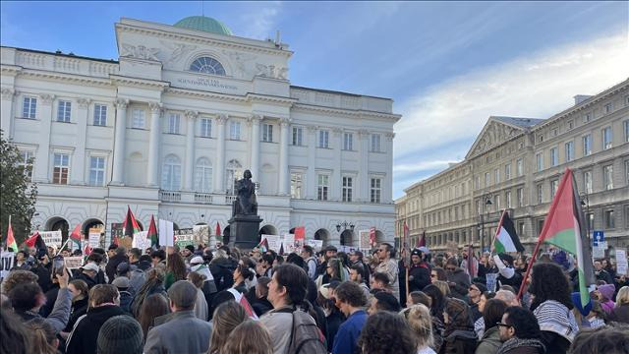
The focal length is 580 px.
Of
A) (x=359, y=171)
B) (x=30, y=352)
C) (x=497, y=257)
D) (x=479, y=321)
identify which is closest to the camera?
(x=30, y=352)

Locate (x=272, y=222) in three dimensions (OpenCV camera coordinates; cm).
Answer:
(-349, 382, 4809)

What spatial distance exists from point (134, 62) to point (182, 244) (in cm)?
2843

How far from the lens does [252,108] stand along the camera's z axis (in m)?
49.1

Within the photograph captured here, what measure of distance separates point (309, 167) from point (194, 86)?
40.1ft

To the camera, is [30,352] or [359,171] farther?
[359,171]

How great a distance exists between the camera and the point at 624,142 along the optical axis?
147ft

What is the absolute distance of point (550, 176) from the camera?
56531 mm

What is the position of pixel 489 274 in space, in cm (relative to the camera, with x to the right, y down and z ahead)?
(374, 208, 1227)

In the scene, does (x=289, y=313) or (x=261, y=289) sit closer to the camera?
(x=289, y=313)

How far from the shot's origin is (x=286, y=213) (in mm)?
48781

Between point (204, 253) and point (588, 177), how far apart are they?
44807mm

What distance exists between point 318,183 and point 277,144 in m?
5.30

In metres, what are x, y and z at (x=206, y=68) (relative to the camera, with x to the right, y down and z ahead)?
(-9.20, -9.28, 49.22)

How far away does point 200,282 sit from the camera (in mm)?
7488

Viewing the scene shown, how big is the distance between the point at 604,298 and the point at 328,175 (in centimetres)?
4405

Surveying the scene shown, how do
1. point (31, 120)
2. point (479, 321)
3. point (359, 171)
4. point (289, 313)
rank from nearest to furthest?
point (289, 313) < point (479, 321) < point (31, 120) < point (359, 171)

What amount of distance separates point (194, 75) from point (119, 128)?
7.68 m

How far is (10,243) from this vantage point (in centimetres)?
1650

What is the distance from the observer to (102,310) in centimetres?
538

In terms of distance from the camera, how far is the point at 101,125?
149 ft

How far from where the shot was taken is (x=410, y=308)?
4.95 metres

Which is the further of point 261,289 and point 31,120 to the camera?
point 31,120
